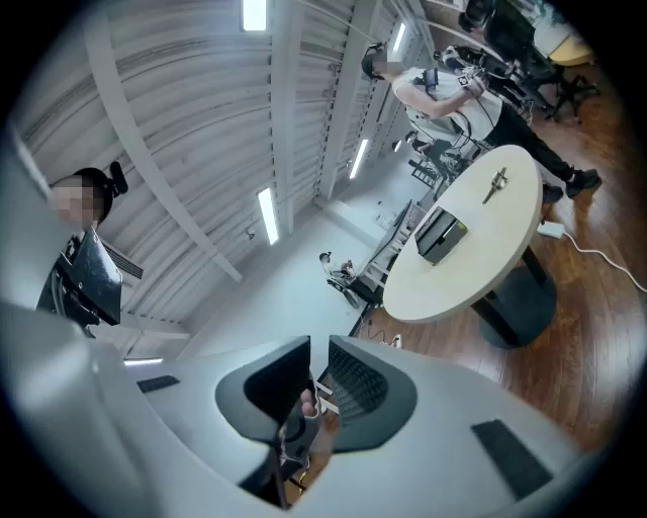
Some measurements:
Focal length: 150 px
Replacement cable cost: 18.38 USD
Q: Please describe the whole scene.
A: A wide, tilted view shows a room with a white beamed ceiling, strip lights and a brown wooden floor. A pale oval table holds a dark box-like object and a small metallic item, and a person in a white top and dark trousers stands beside it. Dark gripper fingers are at the bottom, and other people can be seen at the left and in the background.
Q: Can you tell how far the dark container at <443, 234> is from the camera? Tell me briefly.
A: About 0.46 m.
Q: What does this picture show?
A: It is a tilted fisheye view from a gripper of a room with a wooden floor, a pale oval table and several people.
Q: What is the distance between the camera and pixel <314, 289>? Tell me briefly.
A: Estimated at 3.31 m.
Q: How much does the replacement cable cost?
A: 18.38 USD
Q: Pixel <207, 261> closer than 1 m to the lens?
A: no
